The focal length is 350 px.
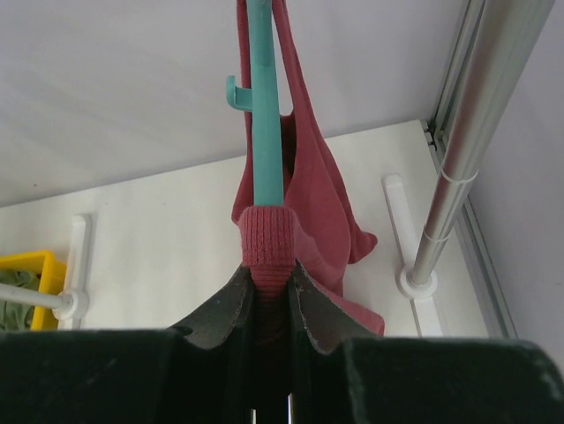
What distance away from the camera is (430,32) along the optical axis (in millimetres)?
492

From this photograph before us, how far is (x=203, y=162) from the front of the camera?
0.733 m

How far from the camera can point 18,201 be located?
0.794 metres

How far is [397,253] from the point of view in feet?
1.868

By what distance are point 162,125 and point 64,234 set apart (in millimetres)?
341

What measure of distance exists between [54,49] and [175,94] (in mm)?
166

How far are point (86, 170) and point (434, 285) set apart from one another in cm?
69.8

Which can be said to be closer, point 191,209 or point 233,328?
point 233,328

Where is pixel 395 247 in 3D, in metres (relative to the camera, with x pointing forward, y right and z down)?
(0.573, 0.189, 0.059)

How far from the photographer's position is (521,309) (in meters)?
0.477

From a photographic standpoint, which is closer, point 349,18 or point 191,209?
point 349,18

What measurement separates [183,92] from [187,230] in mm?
257

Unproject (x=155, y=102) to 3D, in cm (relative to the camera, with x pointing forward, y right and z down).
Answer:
(56.8, -20.7, -17.9)

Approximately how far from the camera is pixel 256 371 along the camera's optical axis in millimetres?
102

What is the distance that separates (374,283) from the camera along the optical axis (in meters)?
0.559

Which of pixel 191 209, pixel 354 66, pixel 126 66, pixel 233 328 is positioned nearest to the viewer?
pixel 233 328

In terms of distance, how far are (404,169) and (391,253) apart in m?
0.161

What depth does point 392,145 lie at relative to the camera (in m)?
0.648

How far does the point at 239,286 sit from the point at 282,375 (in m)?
0.030

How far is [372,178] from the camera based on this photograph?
2.068ft

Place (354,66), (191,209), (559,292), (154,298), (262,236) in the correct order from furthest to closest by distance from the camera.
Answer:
(191,209)
(154,298)
(354,66)
(559,292)
(262,236)

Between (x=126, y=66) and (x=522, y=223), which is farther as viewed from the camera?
(x=126, y=66)

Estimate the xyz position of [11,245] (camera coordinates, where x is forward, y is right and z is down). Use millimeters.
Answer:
(753, -597, 73)
